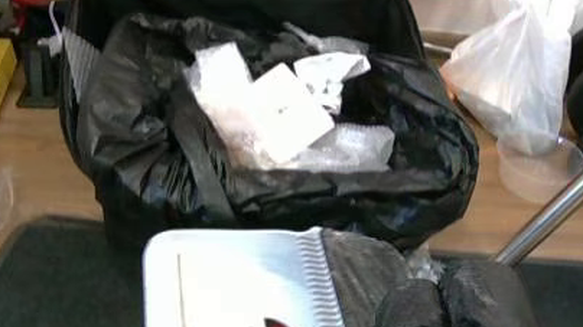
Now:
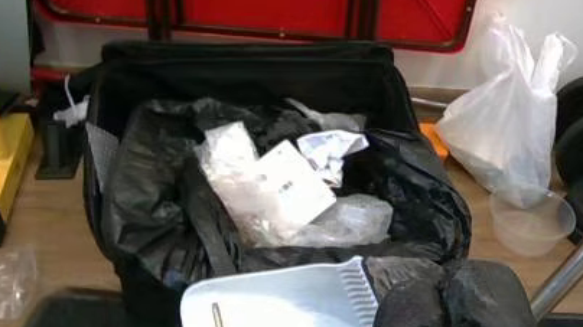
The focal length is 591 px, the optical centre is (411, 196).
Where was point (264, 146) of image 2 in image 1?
[259, 70]
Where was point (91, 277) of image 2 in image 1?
[72, 206]
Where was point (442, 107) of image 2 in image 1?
[449, 51]
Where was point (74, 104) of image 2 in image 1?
[59, 31]
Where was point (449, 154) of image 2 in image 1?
[455, 97]
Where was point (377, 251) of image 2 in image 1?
[376, 177]
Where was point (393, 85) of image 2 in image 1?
[398, 11]
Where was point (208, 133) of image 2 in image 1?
[198, 53]
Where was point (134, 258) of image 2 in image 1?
[112, 171]
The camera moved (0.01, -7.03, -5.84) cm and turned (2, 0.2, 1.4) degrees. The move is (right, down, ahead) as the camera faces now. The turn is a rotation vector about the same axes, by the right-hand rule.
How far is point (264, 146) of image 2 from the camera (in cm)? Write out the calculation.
Match in image 1: (259, 70)
Lens distortion: small
With the camera's turn undone = (259, 70) rotated by (-2, -0.2, -1.4) degrees = (255, 95)
Parallax in y = 95 - 146 = -51 px
Pixels from centre = 95 - 196 = -101 px
Depth = (focal length × move down - pixels from centre × move ahead) / parallax = (591 × (-7.03) - (-101) × (-5.84)) / (-51) = (-4154.73 - 589.84) / (-51) = -4744.57 / (-51) = 93.0 cm
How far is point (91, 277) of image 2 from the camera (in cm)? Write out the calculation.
Match in image 1: (72, 206)
Lens distortion: small
With the camera's turn undone = (72, 206) rotated by (-2, -0.2, -1.4) degrees = (69, 235)
Parallax in y = 235 - 277 = -42 px
Pixels from centre = 235 - 196 = 39 px
Depth = (focal length × move down - pixels from centre × move ahead) / parallax = (591 × (-7.03) - 39 × (-5.84)) / (-42) = (-4154.73 - (-227.76)) / (-42) = -3926.97 / (-42) = 93.5 cm
